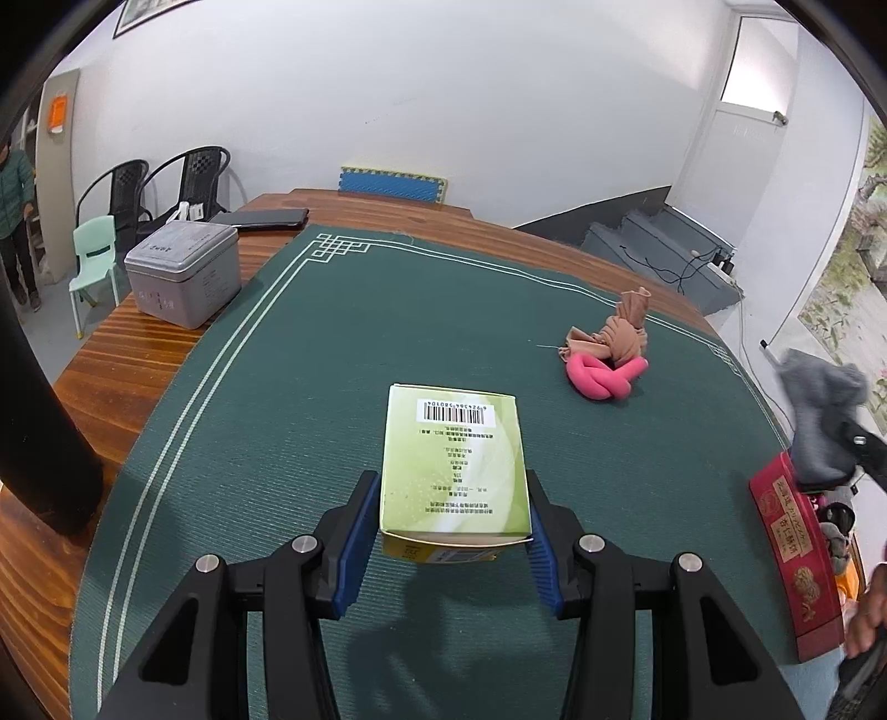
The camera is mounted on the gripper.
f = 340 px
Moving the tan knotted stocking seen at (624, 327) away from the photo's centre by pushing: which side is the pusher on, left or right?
left
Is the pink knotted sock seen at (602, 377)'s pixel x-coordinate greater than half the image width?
yes
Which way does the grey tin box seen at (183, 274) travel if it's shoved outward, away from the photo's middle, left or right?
left
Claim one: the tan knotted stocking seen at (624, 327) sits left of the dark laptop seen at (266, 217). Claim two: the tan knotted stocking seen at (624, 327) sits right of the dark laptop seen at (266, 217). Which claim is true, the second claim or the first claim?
the second claim
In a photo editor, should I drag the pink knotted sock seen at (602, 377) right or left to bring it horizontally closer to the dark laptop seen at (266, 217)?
left
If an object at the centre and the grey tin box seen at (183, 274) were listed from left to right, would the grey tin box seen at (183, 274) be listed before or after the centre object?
before
